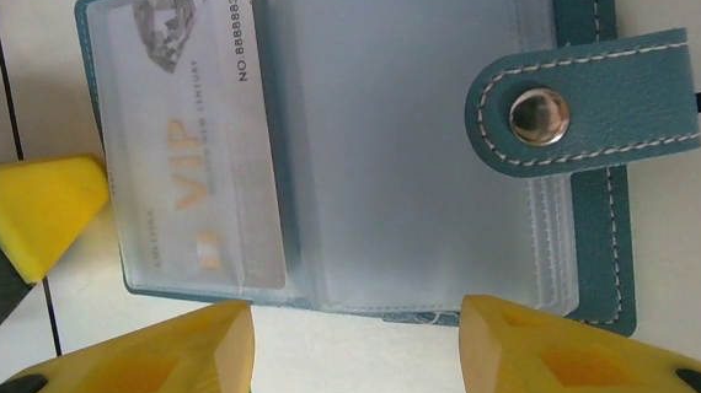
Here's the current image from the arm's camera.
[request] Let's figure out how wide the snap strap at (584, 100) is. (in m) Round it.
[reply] 0.02 meters
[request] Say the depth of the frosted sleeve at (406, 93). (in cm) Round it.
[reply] 11 centimeters
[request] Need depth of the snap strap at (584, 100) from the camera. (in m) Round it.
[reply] 0.08 meters
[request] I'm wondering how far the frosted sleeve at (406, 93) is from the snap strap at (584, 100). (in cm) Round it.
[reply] 4 centimeters
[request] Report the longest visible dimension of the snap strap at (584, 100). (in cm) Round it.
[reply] 4 centimeters
